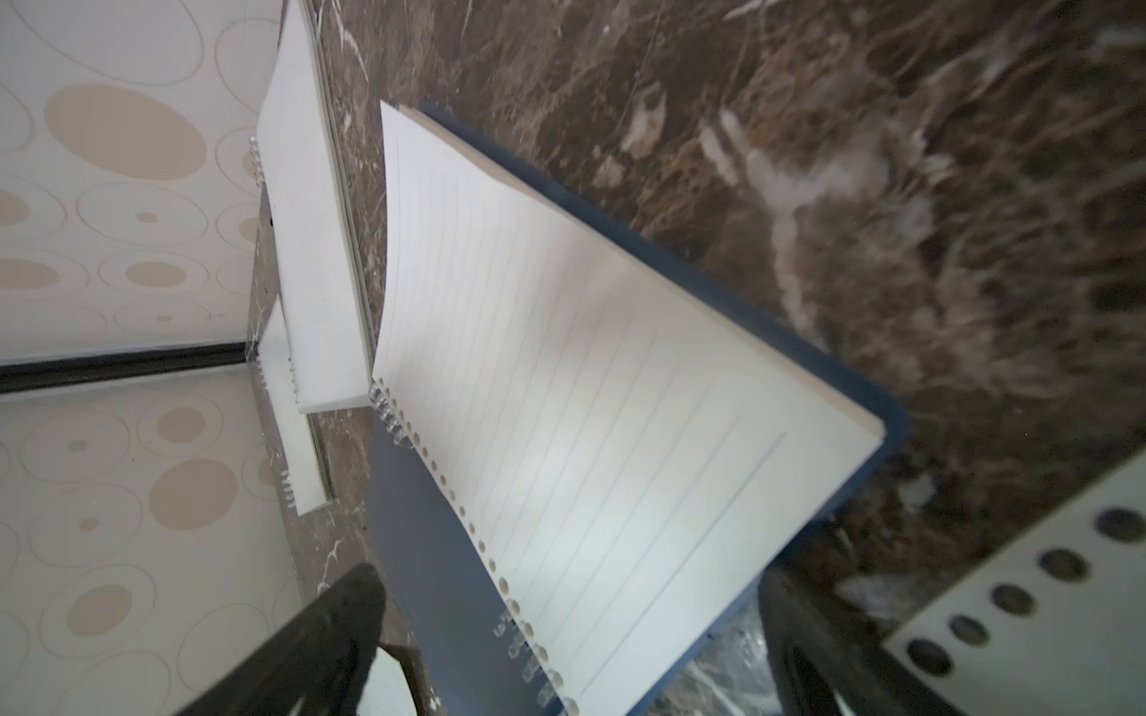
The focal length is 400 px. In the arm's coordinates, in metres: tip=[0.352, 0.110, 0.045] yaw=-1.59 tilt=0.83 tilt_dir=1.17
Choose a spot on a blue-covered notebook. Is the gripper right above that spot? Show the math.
Blue-covered notebook: pixel (630, 436)
Where the gripper would land: (646, 530)
Gap right in the picture ≈ -0.006 m
Gap up in the picture ≈ 0.025 m
Picture right, in the arm's axes = (cos(yaw), sin(yaw)) = (cos(-1.59), sin(-1.59)) = (-0.019, -1.000)
Picture up, in the arm's axes = (-sin(yaw), cos(yaw)) = (1.000, -0.019)
Move = gap right × picture right + gap up × picture up = -0.006 × (-0.019, -1.000) + 0.025 × (1.000, -0.019) = (0.025, 0.006) m
New position = tip + move = (0.352, 0.110) + (0.025, 0.006) = (0.377, 0.116) m
Distance to move = √(0.025² + 0.006²) = 0.026 m
Lined up (within 0.02 m)? 0.026 ≥ 0.02, so no
